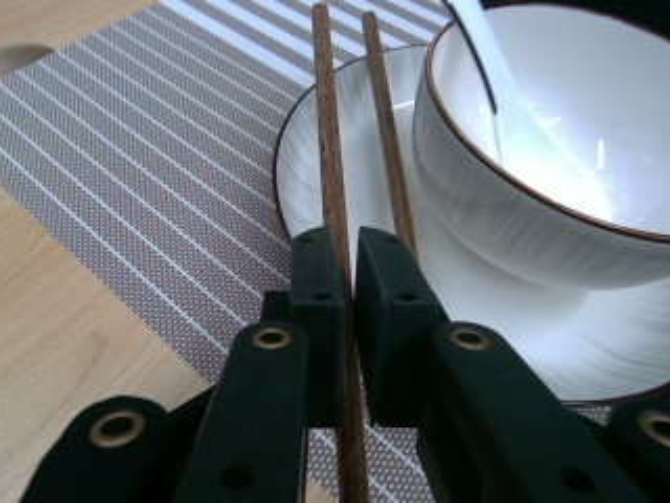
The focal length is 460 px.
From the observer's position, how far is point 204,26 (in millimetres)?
278

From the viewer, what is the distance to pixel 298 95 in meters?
0.25

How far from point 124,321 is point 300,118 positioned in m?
0.11

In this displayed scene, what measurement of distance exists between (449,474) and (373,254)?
4.2 cm

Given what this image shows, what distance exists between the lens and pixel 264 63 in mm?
263

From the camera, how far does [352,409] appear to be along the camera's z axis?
91 mm

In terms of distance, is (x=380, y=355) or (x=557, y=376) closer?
(x=380, y=355)

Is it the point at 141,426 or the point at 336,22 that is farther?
the point at 336,22

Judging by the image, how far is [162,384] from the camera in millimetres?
158

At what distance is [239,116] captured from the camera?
23.7cm

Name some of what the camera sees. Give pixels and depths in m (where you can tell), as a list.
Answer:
- white spoon (528, 126): 0.182 m
- plate (528, 346)
- bowl (591, 198): 0.176 m

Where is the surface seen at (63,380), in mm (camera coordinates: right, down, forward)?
(-97, 46, 154)

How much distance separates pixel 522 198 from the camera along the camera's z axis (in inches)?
4.99

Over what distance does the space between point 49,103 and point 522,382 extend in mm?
259

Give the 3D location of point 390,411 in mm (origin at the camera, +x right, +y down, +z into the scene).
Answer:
(10, 29, 83)

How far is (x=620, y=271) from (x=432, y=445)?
0.09 m

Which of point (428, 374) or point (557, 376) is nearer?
point (428, 374)

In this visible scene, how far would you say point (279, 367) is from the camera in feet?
0.21
